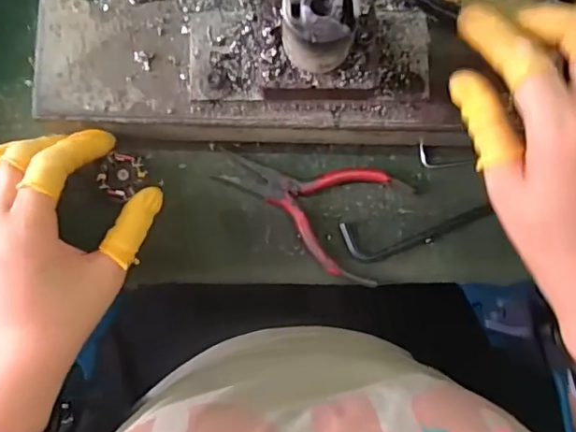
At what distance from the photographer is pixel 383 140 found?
0.329m

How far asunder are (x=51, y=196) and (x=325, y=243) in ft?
0.526

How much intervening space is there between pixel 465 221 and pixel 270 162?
0.128 metres

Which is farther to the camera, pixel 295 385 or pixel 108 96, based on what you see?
pixel 295 385

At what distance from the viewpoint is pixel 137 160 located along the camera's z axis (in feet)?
1.059

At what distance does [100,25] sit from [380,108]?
16.3 centimetres

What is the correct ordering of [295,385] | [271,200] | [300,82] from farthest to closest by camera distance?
[295,385], [271,200], [300,82]

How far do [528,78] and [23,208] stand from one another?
9.86 inches

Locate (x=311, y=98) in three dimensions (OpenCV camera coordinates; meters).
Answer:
(0.014, -0.066, 0.306)

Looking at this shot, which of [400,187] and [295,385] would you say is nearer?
[400,187]

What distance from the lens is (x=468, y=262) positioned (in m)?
0.337

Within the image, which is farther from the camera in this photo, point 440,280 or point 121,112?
point 440,280

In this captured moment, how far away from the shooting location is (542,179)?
243 millimetres

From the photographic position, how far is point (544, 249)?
26.1cm

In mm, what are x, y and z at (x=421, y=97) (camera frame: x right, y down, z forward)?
(73, -65, 295)

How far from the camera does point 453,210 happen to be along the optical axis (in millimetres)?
343

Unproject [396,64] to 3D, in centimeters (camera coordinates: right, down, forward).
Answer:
(6.0, -8.3, 29.7)

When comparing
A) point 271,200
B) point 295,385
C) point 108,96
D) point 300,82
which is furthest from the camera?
point 295,385

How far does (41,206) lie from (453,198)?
0.782 feet

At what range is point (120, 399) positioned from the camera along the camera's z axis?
449 mm

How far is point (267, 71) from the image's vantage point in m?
0.275

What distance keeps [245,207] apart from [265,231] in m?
0.020

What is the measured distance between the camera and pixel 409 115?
1.000 feet
